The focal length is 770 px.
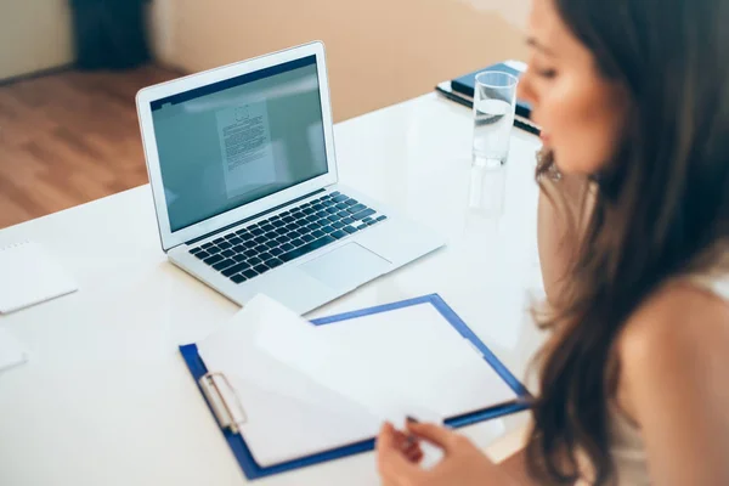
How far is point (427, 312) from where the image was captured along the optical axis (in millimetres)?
972

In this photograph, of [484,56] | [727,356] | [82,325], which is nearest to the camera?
[727,356]

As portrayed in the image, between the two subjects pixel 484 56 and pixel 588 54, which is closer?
pixel 588 54

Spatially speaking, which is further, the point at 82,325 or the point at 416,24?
the point at 416,24

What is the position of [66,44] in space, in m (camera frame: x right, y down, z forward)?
(-1.36, -0.90, 3.50)

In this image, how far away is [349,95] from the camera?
8.85 ft

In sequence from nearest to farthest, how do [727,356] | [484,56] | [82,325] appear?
[727,356]
[82,325]
[484,56]

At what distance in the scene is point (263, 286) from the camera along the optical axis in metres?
1.00

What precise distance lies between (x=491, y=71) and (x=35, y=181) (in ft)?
5.92

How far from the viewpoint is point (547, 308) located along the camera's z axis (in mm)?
912

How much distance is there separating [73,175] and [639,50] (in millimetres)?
2495

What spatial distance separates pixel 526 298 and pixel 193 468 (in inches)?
19.1

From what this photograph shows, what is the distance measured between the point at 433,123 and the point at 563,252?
0.60 meters

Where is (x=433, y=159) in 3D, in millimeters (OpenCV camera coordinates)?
(122, -148, 1370)

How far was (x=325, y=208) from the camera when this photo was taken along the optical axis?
1.17 metres

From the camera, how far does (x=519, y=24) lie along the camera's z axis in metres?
2.01

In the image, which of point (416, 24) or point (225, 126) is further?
point (416, 24)

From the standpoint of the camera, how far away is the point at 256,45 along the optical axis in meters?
3.04

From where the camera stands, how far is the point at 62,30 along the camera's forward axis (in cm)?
347

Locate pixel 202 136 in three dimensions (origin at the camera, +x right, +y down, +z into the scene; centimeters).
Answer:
(-22, -14, 105)

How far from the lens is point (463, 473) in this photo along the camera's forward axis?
0.73 metres

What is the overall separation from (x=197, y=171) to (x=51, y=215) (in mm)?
281

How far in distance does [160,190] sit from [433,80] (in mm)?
1469
